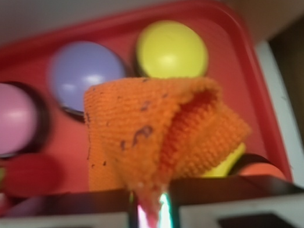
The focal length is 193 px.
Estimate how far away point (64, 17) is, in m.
0.184
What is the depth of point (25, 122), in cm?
17.8
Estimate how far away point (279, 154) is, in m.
0.228
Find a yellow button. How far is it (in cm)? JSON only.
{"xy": [171, 48], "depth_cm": 19.1}
